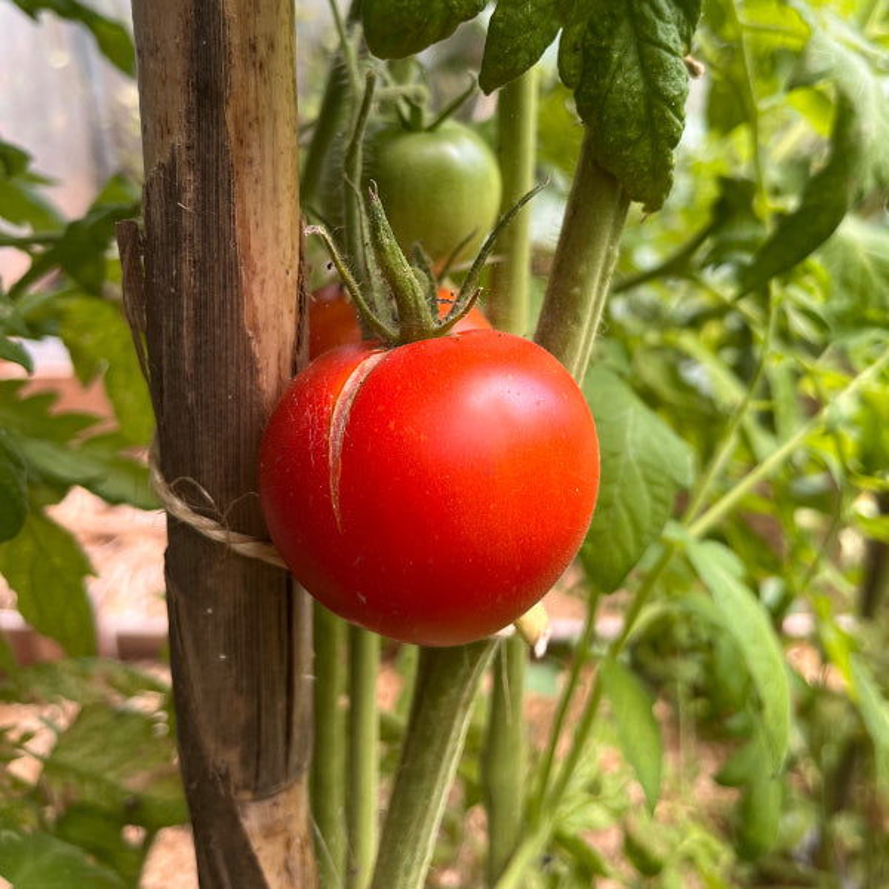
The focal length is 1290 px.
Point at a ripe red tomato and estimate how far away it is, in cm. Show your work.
Location: (431, 482)
Edge pixels: (265, 514), (597, 449)
Span in the image = √((597 − 265)² + (514 − 449)²) = 338 px
Physical span ≈ 7.1 cm
Depth = focal length × physical span ÷ span in the image = 1290 × 7.1 ÷ 338 = 27.1 cm
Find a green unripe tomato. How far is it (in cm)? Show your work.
Location: (436, 187)
Edge pixels: (391, 128), (479, 246)
Span in the image = √((479 − 391)² + (246 − 128)²) = 147 px
Physical span ≈ 3.9 cm
Depth = focal length × physical span ÷ span in the image = 1290 × 3.9 ÷ 147 = 34.2 cm
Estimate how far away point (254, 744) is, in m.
0.325
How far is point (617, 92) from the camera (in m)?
0.267
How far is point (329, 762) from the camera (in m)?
0.367
